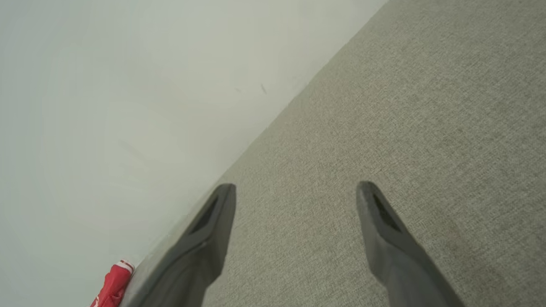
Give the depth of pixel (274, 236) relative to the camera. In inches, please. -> Estimated at 10 inches.
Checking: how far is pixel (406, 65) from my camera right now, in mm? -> The camera is 236 millimeters from pixel (406, 65).
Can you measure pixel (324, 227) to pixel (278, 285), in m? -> I'd say 0.05 meters.
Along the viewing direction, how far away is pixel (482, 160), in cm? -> I'd estimate 15 centimeters.
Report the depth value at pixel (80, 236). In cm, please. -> Approximately 75 centimeters.
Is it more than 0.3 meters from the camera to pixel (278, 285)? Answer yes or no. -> no
